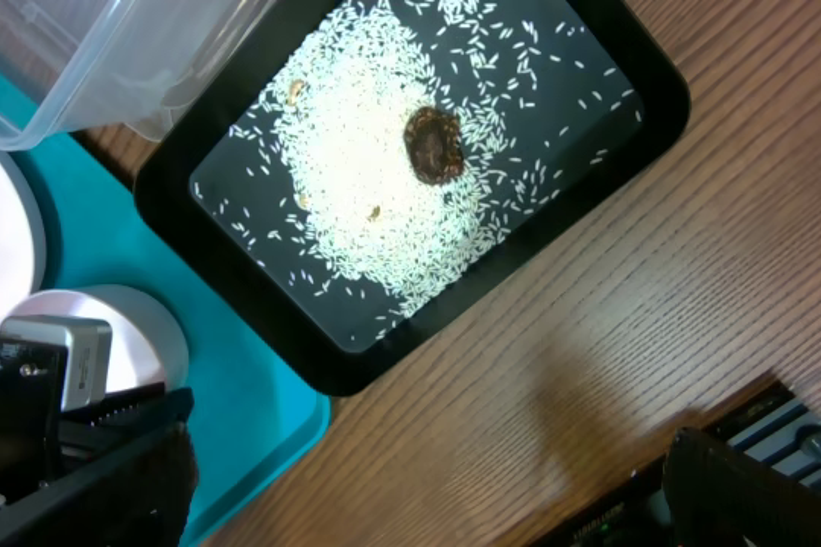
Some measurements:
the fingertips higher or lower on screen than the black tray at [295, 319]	lower
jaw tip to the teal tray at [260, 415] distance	319 mm
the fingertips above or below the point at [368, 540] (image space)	above
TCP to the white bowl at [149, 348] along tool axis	198 mm
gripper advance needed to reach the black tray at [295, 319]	224 mm
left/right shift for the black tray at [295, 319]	left 92 mm
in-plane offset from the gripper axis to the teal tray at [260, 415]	left 129 mm, down 186 mm
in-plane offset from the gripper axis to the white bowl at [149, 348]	left 183 mm, down 108 mm
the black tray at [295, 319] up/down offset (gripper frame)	down 101 mm
